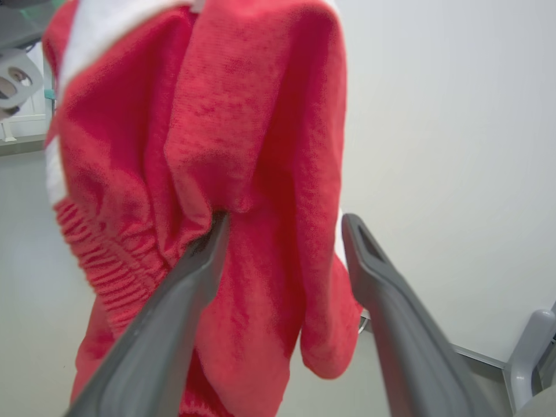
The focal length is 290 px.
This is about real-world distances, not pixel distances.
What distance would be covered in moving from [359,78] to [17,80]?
56.3 centimetres

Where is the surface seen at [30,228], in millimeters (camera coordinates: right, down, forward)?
(-1027, 83, 1179)

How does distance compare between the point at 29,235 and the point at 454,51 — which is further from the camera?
the point at 29,235

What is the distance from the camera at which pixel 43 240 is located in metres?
1.104

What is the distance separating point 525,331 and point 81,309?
109.0 cm

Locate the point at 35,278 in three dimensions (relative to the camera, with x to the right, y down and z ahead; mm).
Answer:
(-771, 224, 901)

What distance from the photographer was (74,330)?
0.726m

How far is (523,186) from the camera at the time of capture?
0.482 metres

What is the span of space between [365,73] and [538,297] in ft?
1.851

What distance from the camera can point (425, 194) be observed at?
0.570m

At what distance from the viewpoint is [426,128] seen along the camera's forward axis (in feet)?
1.744

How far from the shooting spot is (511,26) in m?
0.421

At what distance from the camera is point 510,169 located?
485mm

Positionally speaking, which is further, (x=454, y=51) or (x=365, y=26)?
(x=365, y=26)

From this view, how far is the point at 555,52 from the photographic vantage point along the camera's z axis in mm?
403

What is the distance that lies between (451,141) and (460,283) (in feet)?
1.001

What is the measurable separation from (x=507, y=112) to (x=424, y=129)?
13.4cm

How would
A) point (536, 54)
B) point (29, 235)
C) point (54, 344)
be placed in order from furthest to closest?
point (29, 235) > point (54, 344) > point (536, 54)

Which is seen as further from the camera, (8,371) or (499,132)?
(8,371)

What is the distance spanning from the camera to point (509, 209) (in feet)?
1.653

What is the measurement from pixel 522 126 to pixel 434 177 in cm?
16.4

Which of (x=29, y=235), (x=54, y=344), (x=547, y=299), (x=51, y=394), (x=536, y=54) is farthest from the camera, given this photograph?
(x=29, y=235)

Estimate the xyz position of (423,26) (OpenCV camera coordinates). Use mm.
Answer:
(257, -322, 480)
